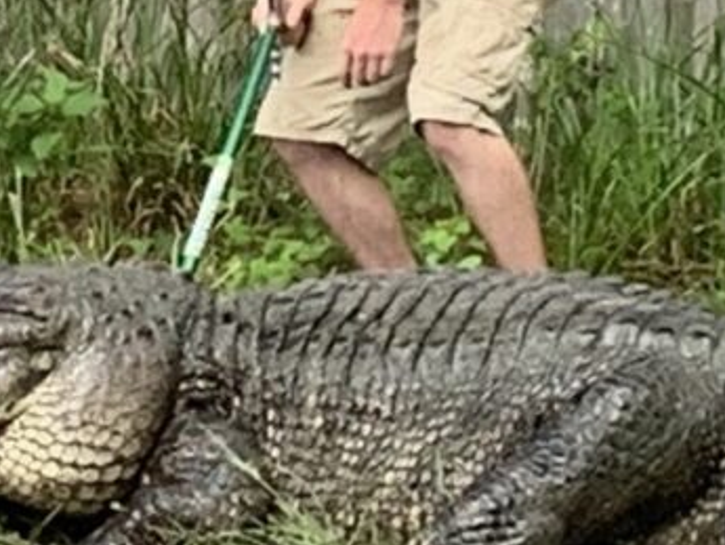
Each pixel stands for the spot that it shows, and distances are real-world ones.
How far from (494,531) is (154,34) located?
2837 millimetres

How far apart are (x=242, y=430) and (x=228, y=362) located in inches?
4.0

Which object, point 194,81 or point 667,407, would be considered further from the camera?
point 194,81

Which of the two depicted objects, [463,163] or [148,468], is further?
[463,163]

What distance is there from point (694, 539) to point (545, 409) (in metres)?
0.27

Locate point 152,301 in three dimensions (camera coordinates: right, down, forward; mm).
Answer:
(-306, 43, 5350)

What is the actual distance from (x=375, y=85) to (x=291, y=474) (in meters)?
1.35

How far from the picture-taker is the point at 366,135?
6460mm

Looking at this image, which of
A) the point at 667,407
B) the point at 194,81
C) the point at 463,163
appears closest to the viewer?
the point at 667,407

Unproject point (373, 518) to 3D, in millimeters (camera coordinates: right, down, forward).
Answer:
(14, 344, 5160)

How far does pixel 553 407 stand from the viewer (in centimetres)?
507

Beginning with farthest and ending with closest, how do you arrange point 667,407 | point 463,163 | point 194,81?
point 194,81 → point 463,163 → point 667,407

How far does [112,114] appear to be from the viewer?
7378mm

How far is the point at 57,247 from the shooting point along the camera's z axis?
7.03 meters

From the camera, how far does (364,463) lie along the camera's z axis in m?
5.20

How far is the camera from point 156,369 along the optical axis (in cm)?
527

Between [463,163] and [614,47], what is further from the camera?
[614,47]

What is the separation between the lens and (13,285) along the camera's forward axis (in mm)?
5364

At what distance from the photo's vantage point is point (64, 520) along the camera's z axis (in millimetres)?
5363

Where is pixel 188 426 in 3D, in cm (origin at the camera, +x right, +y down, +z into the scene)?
(-25, 22, 529)

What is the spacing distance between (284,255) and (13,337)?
5.00 ft

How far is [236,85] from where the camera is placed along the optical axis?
7.56 meters

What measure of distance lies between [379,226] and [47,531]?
1.37 meters
